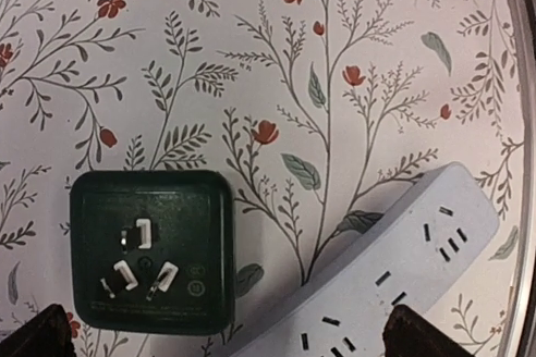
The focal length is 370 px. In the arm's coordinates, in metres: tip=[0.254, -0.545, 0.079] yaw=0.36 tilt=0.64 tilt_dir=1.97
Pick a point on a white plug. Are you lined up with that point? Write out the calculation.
White plug: at (309, 345)
Going straight down, the gripper lands at: (228, 315)
Error right in the picture ≈ 0.033 m
Error up in the picture ≈ -0.022 m
Picture right, in the arm's axes = (cos(yaw), sin(yaw)) = (cos(0.36), sin(0.36)) = (0.936, 0.352)
Picture up, in the arm's axes = (-sin(yaw), cos(yaw)) = (-0.352, 0.936)
Move = error right · picture right + error up · picture up = 0.033 · (0.936, 0.352) + (-0.022) · (-0.352, 0.936) = (0.039, -0.009) m
New position = tip + move = (0.254, -0.545) + (0.039, -0.009) = (0.293, -0.554) m
Length of the move = √(0.039² + (-0.009)²) = 0.040 m
Lined up (within 0.02 m)? 0.040 ≥ 0.02, so no
